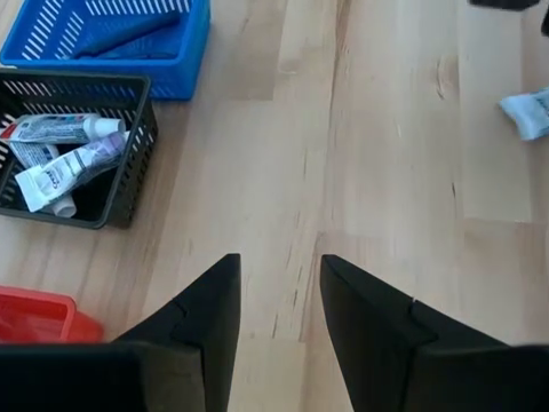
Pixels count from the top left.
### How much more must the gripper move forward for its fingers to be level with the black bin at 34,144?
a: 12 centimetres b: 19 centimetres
b

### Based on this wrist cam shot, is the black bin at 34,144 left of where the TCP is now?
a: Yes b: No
a

